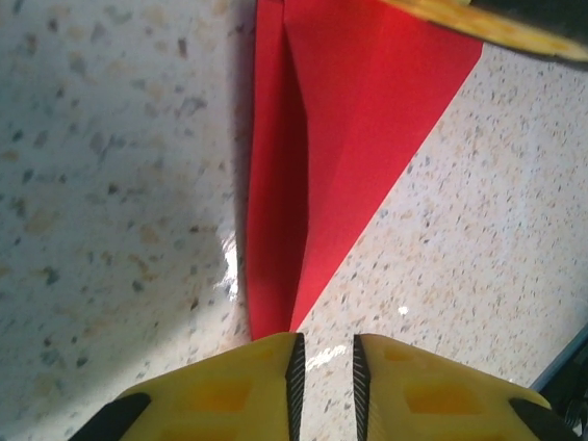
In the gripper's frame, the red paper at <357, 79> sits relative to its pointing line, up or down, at 5.2 centimetres up.
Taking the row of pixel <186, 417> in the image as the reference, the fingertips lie above it.
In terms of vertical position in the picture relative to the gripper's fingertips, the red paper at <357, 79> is further up.
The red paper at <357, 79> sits 11.5 centimetres from the camera.
